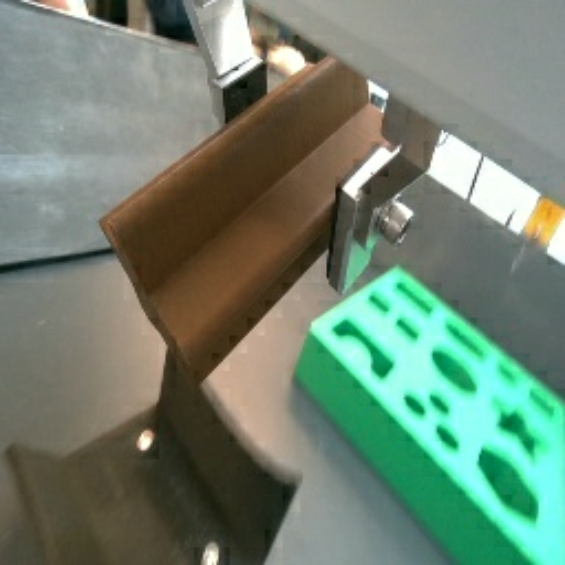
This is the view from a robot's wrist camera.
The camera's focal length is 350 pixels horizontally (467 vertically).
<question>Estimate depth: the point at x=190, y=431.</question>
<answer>Depth: 24.5 centimetres.</answer>
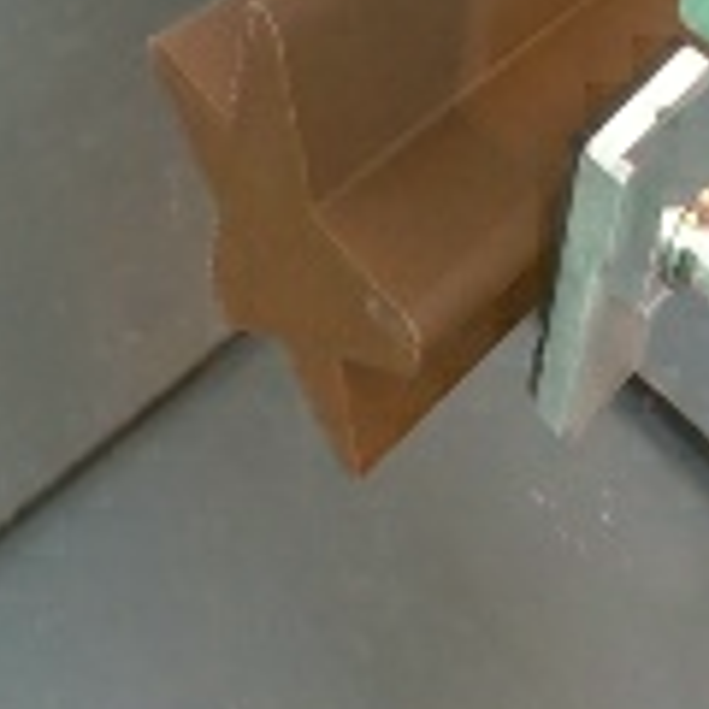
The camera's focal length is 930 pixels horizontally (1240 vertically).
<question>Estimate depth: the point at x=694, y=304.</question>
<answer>Depth: 33.5 centimetres.</answer>
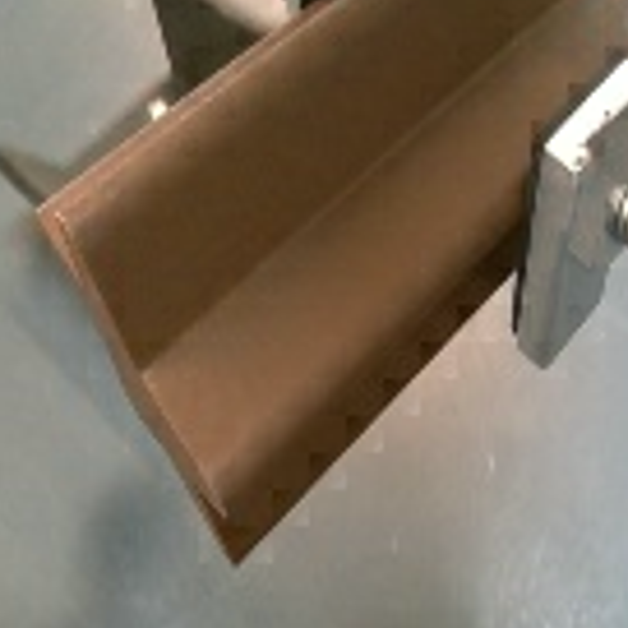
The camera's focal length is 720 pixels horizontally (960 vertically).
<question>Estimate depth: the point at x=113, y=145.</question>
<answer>Depth: 37.8 centimetres.</answer>
